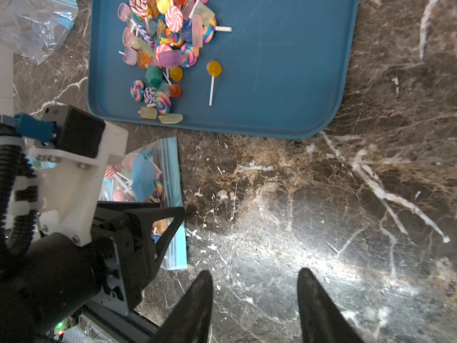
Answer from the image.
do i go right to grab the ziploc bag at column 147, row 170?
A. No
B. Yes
A.
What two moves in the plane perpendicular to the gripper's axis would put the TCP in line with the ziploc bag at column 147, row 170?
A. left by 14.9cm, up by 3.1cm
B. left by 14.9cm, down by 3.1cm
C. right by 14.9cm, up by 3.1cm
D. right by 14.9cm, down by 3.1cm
B.
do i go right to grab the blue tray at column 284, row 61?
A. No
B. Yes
B.
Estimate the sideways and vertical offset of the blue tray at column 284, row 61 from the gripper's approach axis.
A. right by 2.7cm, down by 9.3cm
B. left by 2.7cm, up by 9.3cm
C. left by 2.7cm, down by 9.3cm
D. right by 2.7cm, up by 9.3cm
D.
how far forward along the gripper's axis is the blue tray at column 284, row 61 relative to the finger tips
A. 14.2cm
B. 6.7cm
A.
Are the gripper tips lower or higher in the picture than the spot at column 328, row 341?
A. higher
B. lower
A.
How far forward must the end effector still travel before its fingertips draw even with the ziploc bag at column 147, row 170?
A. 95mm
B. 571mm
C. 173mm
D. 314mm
C.
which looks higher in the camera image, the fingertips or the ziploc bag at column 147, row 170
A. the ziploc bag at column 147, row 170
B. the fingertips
A.
